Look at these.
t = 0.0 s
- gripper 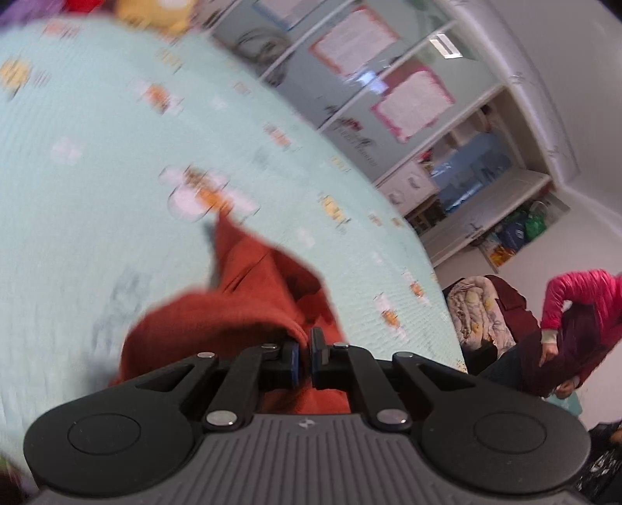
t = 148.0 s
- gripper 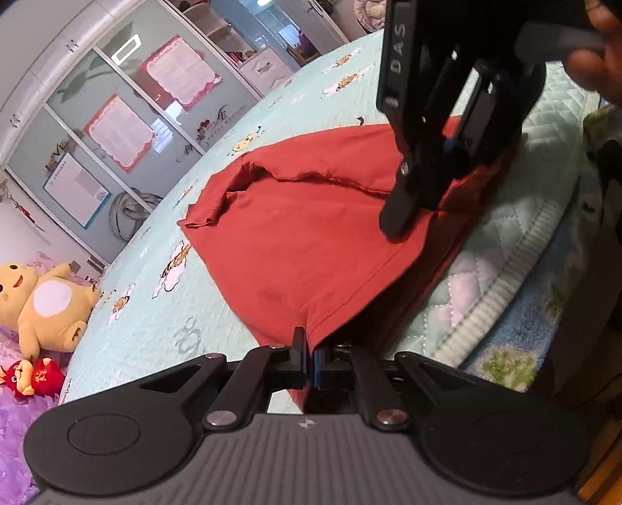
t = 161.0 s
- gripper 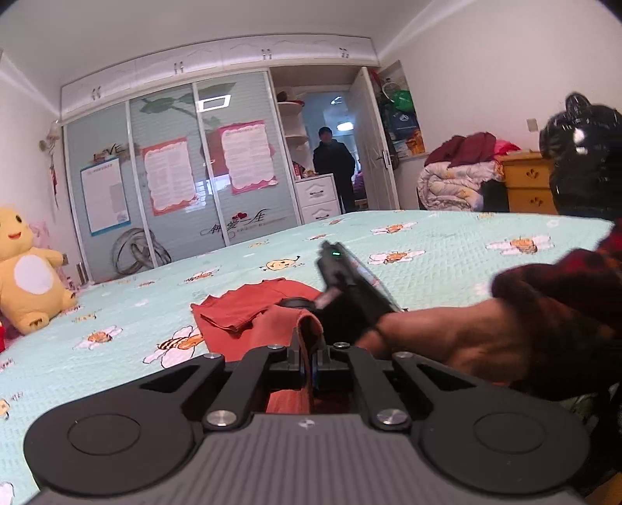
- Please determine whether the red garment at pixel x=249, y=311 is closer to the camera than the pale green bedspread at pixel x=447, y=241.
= Yes.
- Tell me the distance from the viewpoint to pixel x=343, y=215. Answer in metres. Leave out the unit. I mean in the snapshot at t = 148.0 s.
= 0.21
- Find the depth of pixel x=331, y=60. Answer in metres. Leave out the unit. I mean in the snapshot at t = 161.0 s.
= 2.37
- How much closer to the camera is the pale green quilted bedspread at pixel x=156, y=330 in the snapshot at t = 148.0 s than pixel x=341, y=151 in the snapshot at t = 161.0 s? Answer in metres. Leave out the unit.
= 2.41
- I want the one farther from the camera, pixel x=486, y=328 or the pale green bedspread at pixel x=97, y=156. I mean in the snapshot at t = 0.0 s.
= pixel x=486, y=328
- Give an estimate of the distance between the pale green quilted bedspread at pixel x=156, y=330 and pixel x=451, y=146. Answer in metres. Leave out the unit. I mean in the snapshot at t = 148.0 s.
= 0.39
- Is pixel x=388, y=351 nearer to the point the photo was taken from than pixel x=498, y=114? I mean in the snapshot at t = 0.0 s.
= Yes.
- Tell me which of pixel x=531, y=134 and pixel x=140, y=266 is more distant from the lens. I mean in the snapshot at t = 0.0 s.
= pixel x=531, y=134
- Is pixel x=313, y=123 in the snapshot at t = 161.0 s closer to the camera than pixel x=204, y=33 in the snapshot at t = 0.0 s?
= No.
